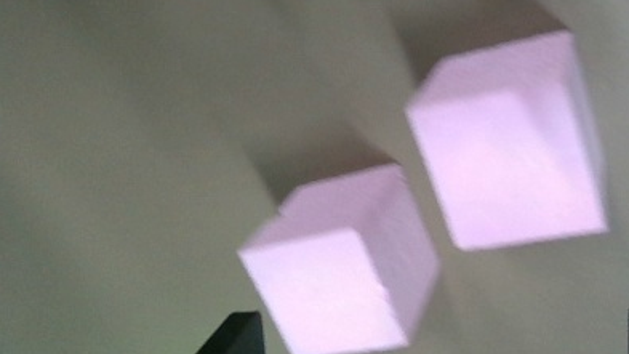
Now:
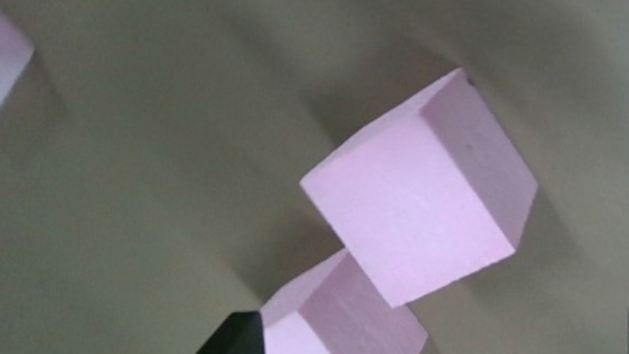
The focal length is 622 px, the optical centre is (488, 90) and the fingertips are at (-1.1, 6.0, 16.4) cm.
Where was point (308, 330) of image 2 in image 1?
[358, 249]
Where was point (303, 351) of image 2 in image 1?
[345, 266]
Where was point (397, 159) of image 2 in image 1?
[519, 116]
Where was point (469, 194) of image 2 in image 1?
[580, 168]
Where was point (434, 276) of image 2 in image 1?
[513, 229]
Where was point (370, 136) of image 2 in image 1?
[497, 85]
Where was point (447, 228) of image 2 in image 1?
[546, 192]
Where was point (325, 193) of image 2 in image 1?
[433, 128]
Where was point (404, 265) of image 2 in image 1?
[488, 213]
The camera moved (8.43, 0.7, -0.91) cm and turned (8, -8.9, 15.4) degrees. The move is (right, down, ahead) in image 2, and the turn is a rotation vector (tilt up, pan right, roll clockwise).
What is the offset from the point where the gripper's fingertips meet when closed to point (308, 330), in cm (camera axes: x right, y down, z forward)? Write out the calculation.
Same point in image 1: (358, 249)
Lens distortion: small
Without the rotation = (358, 249) rotated by (-8, 8.9, -15.4) degrees = (512, 359)
Parallax in x = 512 - 308 = 204 px
Pixels from centre = 512 - 488 = 24 px
Depth = (focal length * move right - pixels from centre * move ahead) / parallax = (622 * 8.43 - 24 * (-0.91)) / 204 = (5243.46 - (-21.84)) / 204 = 5265.3 / 204 = 25.8 cm
Right of the camera = (x - centre x) * depth / focal length = (308 - 488) * 25.8 / 622 = -7.5 cm
Down from the camera = (y - centre y) * depth / focal length = (330 - 90) * 25.8 / 622 = 10.0 cm
From the fingertips = (right, down, depth) - fingertips = (-7.5, 10.0, 25.8) - (-1.1, 6.0, 16.4) = (-6.4, 4.0, 9.4) cm
Between the fingers? no
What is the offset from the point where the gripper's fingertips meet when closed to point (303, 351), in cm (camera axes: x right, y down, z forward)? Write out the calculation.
Same point in image 1: (345, 266)
Lens distortion: small
Without the rotation = (345, 266) rotated by (-8, 8.9, -15.4) degrees = (503, 380)
Parallax in x = 503 - 303 = 200 px
Pixels from centre = 503 - 488 = 15 px
Depth = (focal length * move right - pixels from centre * move ahead) / parallax = (622 * 8.43 - 15 * (-0.91)) / 200 = (5243.46 - (-13.65)) / 200 = 5257.11 / 200 = 26.3 cm
Right of the camera ≈ -7.9 cm
Down from the camera ≈ 11.1 cm
From the fingertips = (right, down, depth) - fingertips = (-7.9, 11.1, 26.3) - (-1.1, 6.0, 16.4) = (-6.8, 5.1, 9.9) cm
Between the fingers? no
